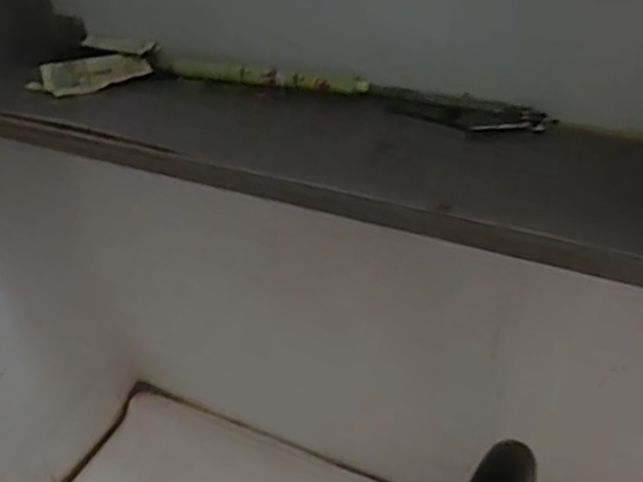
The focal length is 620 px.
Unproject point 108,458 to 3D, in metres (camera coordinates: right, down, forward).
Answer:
(-0.215, 0.218, 0.626)

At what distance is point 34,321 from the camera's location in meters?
0.548

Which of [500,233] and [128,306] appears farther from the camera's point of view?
[128,306]

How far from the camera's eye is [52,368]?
1.901 ft

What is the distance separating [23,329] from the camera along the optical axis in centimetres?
54.0

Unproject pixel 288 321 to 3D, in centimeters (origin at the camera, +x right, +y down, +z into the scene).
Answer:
(-4.1, 9.8, 76.4)

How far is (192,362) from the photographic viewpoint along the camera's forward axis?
71.4 centimetres

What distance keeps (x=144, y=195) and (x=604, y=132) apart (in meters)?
0.439

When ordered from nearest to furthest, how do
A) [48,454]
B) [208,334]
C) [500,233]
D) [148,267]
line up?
[500,233] → [48,454] → [148,267] → [208,334]

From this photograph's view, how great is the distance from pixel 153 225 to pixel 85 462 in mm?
247

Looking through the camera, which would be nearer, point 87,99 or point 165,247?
point 87,99

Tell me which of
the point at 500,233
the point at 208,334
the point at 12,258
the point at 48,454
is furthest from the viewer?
the point at 208,334

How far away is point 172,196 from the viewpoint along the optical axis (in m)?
0.644

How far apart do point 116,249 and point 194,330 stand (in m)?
0.146

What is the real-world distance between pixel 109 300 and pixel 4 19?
0.974ft

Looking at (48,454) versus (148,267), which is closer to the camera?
(48,454)

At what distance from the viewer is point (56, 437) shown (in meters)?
0.593

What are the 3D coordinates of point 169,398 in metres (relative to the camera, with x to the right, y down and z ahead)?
(-0.163, 0.168, 0.668)

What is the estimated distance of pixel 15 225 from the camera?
49.8 centimetres

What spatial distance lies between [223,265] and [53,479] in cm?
27.3

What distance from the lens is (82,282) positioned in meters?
0.586

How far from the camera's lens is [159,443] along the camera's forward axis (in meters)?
0.631

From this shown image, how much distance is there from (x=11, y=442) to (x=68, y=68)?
13.80 inches
